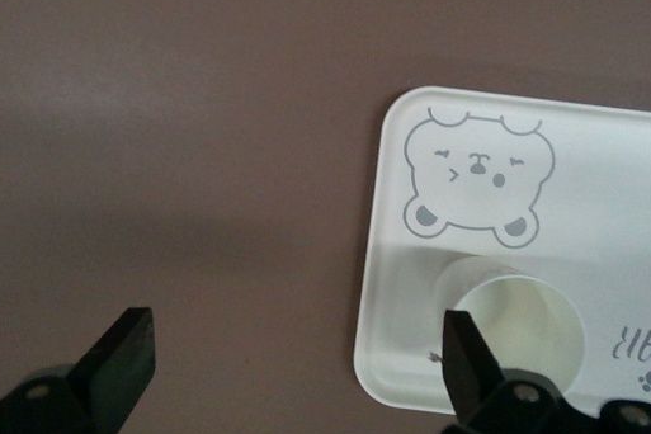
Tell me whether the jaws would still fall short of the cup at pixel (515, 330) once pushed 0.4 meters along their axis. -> No
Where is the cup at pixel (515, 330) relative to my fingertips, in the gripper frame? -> Right by 5 inches; down by 3 inches; forward by 7 inches
